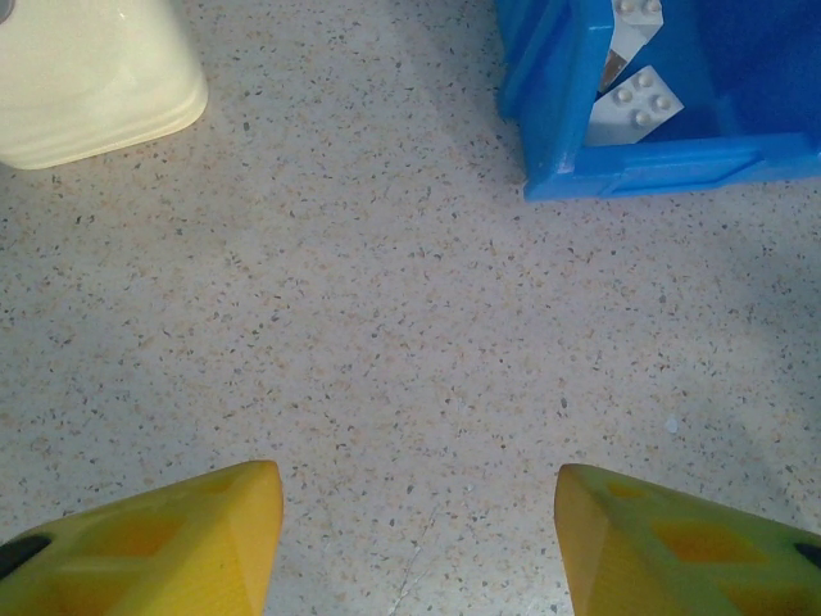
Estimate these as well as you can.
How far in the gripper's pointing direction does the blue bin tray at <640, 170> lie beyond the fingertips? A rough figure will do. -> 18 cm
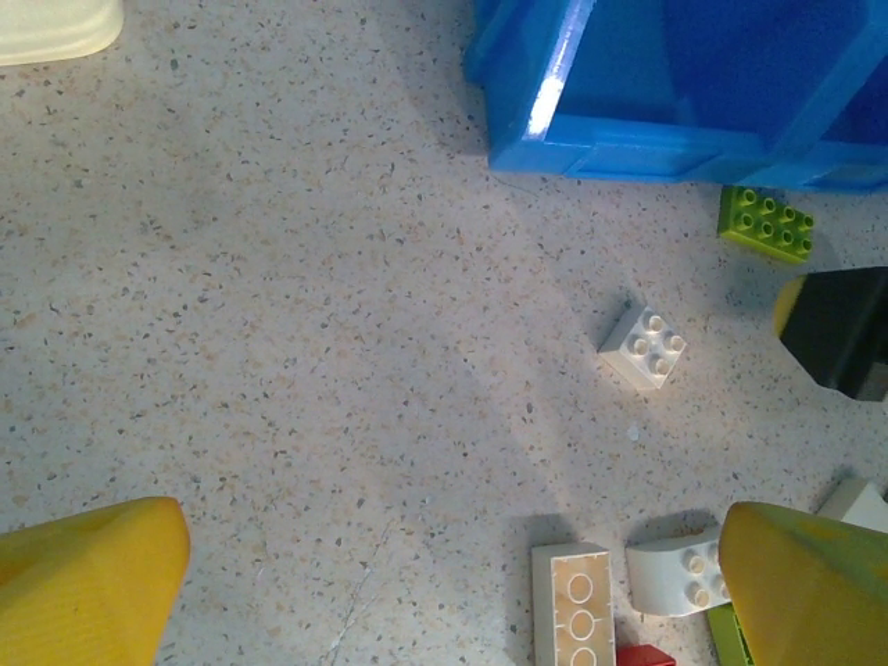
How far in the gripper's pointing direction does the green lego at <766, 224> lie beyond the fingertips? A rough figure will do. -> 26 cm
